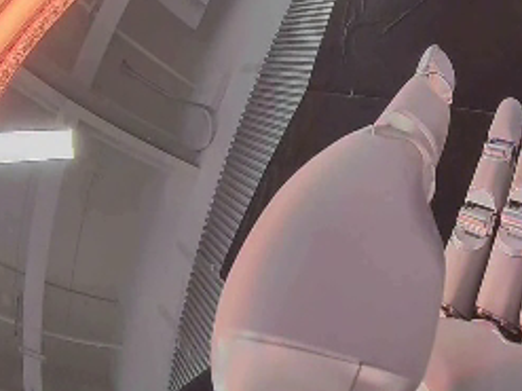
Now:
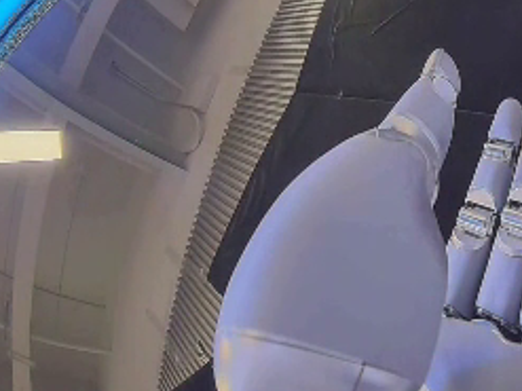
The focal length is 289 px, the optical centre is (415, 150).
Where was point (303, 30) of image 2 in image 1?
[314, 29]
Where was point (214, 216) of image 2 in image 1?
[226, 213]
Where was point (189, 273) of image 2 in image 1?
[201, 269]
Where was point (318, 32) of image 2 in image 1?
[329, 31]
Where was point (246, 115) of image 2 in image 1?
[257, 113]
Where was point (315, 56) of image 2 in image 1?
[327, 54]
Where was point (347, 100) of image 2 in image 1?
[359, 99]
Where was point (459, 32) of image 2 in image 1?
[466, 31]
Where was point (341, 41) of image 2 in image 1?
[352, 39]
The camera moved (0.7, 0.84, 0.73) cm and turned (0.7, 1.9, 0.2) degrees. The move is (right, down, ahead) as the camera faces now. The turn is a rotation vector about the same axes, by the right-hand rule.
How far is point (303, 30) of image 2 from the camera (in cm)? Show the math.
Same point in image 1: (314, 29)
Lens distortion: too large to triangulate
Depth ≈ 136.1 cm
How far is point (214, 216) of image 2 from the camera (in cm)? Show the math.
Same point in image 1: (226, 213)
Lens distortion: too large to triangulate
Depth ≈ 123.6 cm
